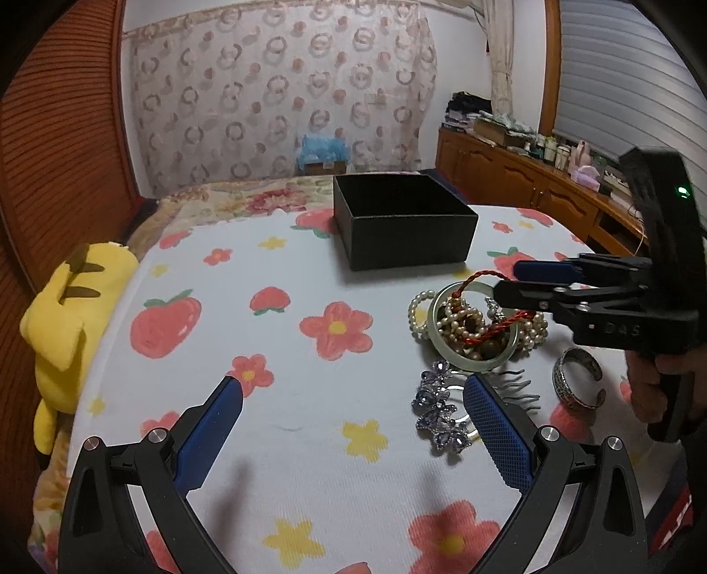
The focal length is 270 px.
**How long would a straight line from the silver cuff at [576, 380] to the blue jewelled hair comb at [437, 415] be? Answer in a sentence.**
The blue jewelled hair comb at [437, 415] lies at a distance from the silver cuff at [576, 380] of about 142 millimeters.

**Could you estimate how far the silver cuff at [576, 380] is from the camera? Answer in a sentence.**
From the lens, the silver cuff at [576, 380] is about 163 millimeters away.

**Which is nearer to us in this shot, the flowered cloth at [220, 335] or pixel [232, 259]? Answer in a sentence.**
Between the flowered cloth at [220, 335] and pixel [232, 259], the one closer to the camera is the flowered cloth at [220, 335].

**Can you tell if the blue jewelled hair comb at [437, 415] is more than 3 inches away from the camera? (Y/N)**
Y

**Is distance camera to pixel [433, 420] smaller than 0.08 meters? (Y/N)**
N

